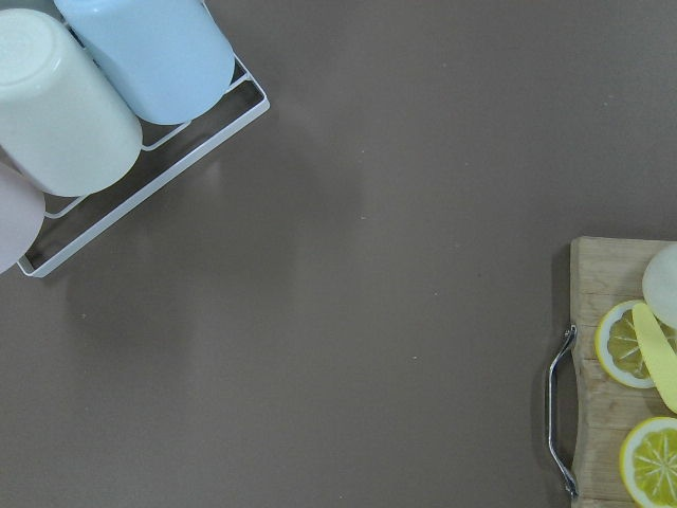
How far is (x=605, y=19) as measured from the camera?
0.379m

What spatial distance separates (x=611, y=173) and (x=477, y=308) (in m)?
0.142

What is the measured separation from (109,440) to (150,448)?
0.031 metres

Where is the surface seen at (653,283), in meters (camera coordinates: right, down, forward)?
(0.201, 0.017, 0.314)

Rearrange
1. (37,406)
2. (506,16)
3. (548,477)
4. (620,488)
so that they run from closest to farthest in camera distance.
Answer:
(620,488) → (548,477) → (37,406) → (506,16)

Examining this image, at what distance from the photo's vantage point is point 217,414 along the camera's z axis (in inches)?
13.84

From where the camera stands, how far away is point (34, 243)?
0.378 metres

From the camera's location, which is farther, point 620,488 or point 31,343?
point 31,343

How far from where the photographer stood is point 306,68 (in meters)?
0.388

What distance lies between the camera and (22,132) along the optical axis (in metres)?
0.244

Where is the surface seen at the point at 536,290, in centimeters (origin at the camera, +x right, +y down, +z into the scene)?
(14.1, 2.4, 35.2)

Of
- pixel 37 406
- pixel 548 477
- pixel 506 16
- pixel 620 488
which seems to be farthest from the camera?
pixel 506 16

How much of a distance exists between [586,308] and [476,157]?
0.132 meters

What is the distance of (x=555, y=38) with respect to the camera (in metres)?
0.379

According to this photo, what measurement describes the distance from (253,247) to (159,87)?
0.441 ft

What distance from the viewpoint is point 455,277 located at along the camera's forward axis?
0.356 metres

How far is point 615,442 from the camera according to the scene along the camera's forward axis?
0.317m

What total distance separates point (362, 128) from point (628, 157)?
198 millimetres

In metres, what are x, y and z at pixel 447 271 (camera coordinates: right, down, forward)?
(0.079, 0.011, 0.357)

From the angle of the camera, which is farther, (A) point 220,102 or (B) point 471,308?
(A) point 220,102

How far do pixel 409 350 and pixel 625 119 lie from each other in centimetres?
23.6

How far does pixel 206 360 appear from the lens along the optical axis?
35.8 cm

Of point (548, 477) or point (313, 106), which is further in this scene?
point (313, 106)
